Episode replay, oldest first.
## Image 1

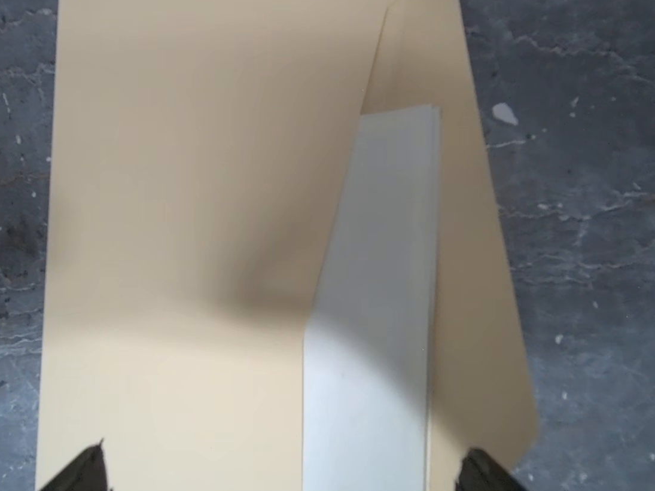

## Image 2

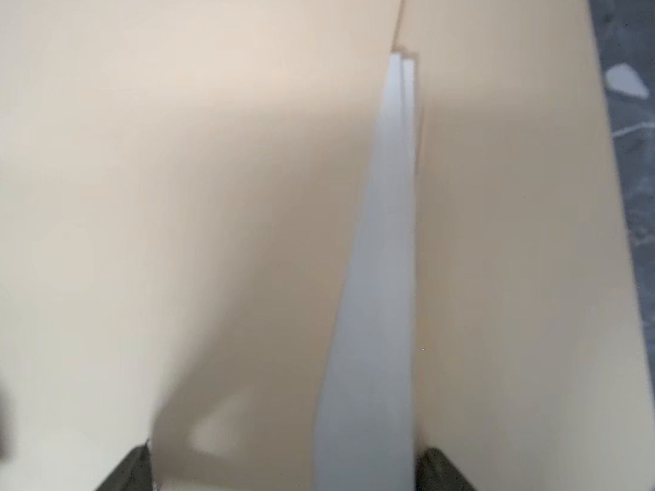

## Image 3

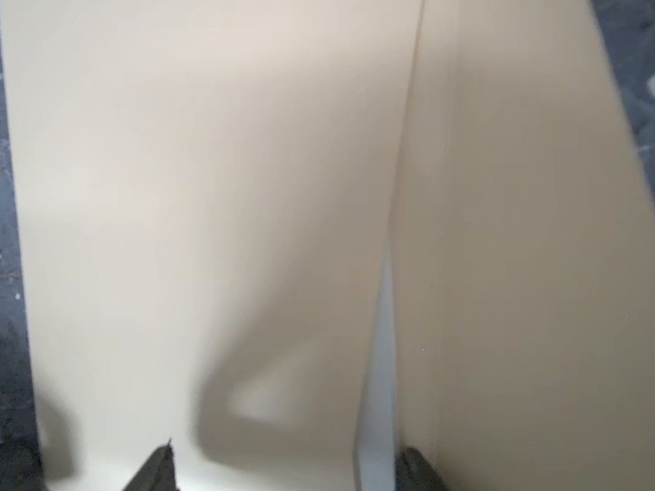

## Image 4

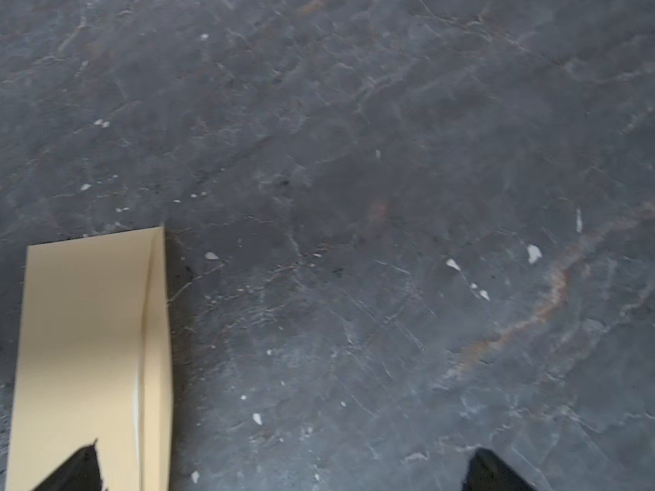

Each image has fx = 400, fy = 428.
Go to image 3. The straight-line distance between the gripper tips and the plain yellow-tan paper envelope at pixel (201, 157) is 7.1cm.
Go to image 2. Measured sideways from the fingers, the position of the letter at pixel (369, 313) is 2.0cm right.
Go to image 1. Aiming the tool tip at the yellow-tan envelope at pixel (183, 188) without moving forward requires 3.3cm left and 4.0cm up.
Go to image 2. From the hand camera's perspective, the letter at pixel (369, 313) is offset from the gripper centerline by 3.2cm up.
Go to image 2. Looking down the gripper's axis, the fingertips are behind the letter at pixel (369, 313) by 1.3cm.
